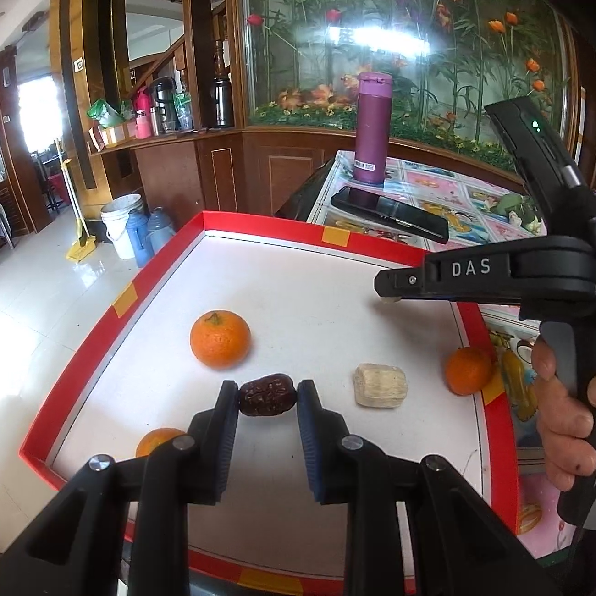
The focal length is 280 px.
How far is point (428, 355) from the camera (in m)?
0.180
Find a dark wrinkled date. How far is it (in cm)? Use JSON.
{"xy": [269, 396], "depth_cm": 12.0}
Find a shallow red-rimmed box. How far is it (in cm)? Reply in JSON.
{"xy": [50, 421], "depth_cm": 11.8}
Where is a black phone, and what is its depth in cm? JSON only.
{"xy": [381, 210], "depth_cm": 33.8}
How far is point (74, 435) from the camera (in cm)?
13.2
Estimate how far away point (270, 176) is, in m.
1.354
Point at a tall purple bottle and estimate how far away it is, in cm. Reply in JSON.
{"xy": [376, 85], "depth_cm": 32.7}
